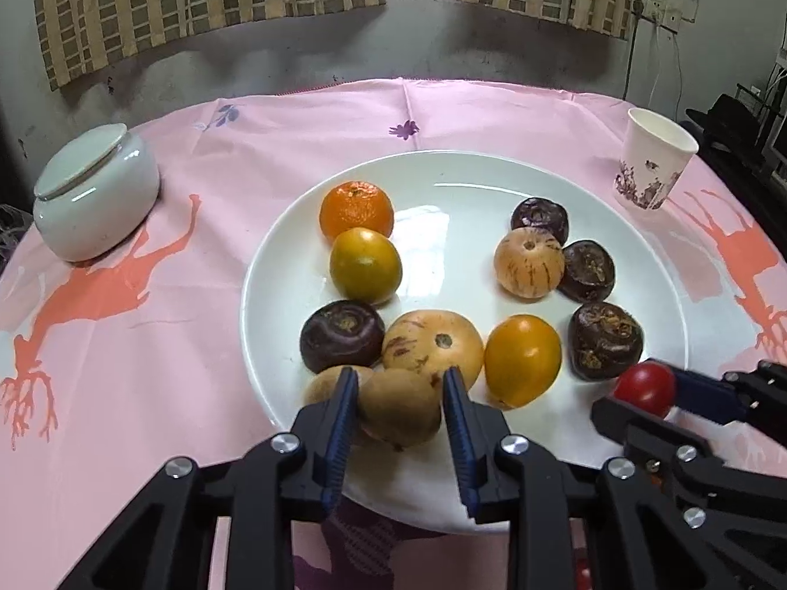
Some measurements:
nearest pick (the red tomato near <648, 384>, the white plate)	The red tomato
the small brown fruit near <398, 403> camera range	10 centimeters
